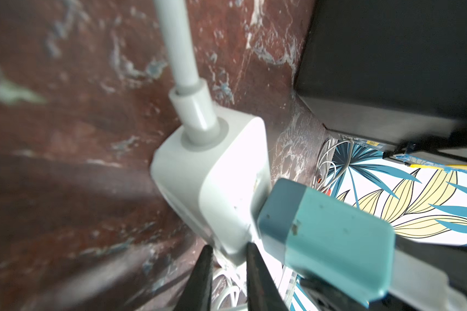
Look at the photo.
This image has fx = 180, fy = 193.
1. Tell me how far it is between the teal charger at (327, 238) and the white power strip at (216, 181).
It comes to 4.7 cm.
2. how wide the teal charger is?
Probably around 3.0 cm.
